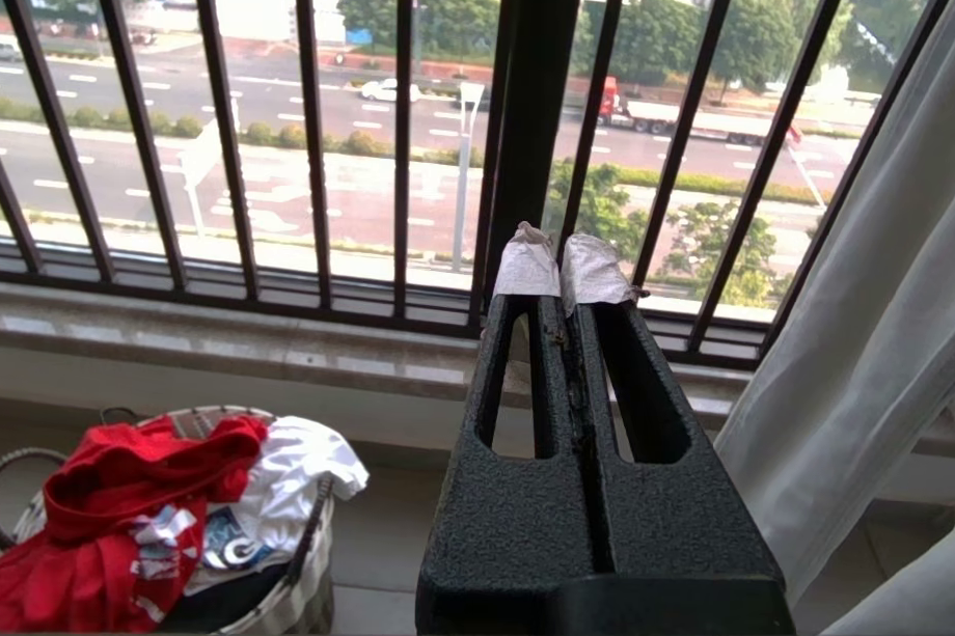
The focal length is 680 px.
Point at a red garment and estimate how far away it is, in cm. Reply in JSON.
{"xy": [93, 576], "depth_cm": 75.2}
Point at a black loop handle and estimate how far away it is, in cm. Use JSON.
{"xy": [1, 537], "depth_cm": 81.8}
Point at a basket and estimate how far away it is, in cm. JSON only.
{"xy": [296, 607], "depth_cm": 84.7}
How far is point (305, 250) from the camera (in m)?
1.160
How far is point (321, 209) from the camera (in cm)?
104.5
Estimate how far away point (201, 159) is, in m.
1.045
